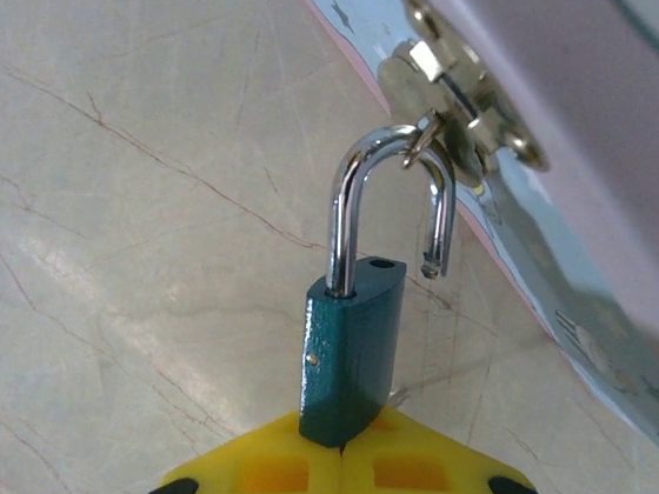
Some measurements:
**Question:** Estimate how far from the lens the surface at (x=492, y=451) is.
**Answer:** In this image, the depth of the surface at (x=492, y=451) is roughly 11.4cm.

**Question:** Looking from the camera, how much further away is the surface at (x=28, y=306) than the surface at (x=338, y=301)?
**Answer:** How much farther the surface at (x=28, y=306) is than the surface at (x=338, y=301) from the camera: 5.2cm.

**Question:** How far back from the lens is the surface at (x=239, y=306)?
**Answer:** The surface at (x=239, y=306) sits 11.5cm from the camera.

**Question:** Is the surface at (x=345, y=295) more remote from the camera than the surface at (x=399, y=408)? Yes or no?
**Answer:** no

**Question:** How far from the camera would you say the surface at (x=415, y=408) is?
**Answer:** The surface at (x=415, y=408) has a depth from the camera of 11.5cm.

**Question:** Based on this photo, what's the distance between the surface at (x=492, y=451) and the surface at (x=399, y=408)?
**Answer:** The vector from the surface at (x=492, y=451) to the surface at (x=399, y=408) has a length of 2.6cm.

